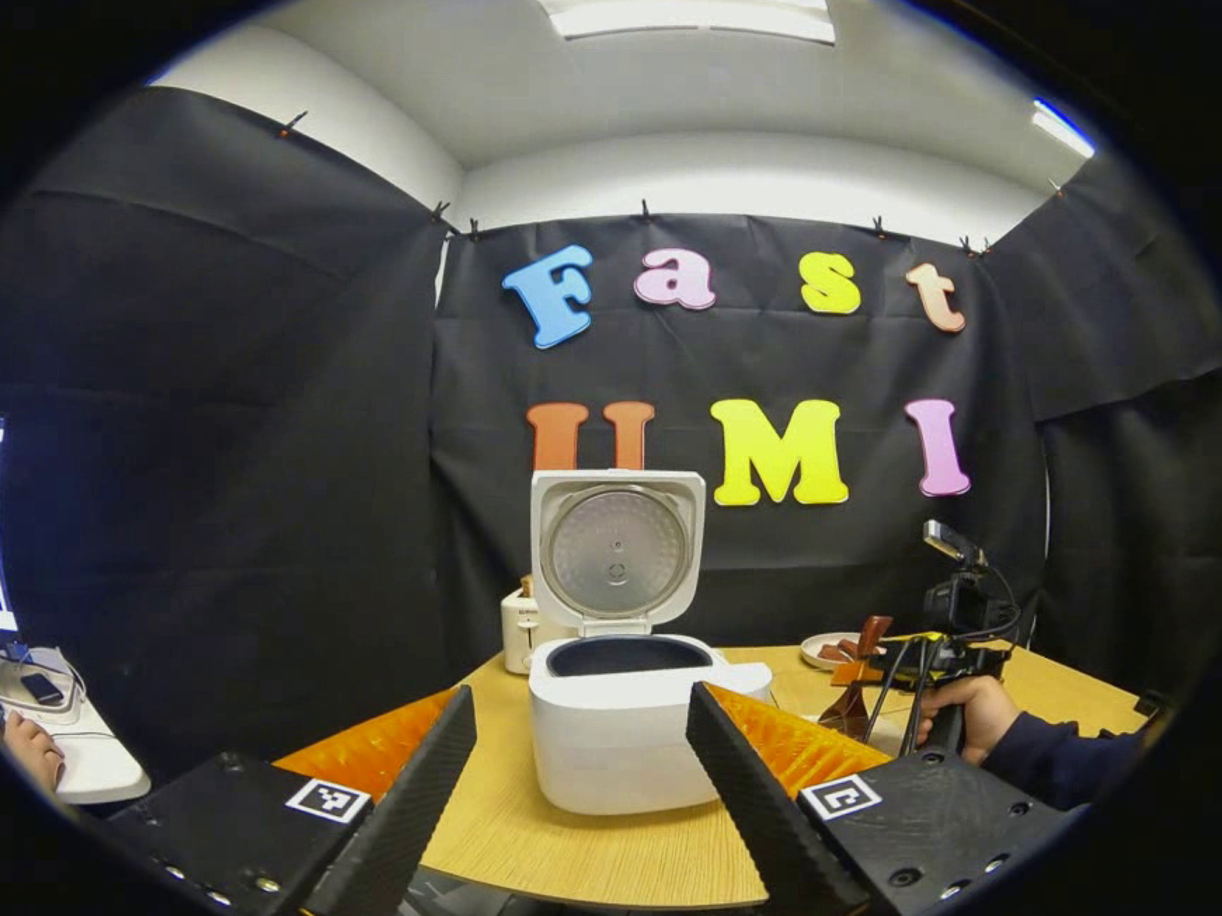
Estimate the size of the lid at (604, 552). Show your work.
True size ≈ 21.7 cm
Edge pixels: (532, 552), (700, 552)
Size in the image = 700 - 532 = 168 px
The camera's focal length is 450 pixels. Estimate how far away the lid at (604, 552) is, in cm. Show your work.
Depth = focal length × true size / size in the image = 450 × 21.7 / 168 = 58.1 cm
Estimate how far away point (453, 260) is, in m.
1.094
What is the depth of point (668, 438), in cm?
101.1
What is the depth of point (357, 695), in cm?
76.1
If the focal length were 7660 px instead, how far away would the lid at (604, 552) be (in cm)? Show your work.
Depth = focal length × true size / size in the image = 7660 × 21.7 / 168 = 989.4 cm
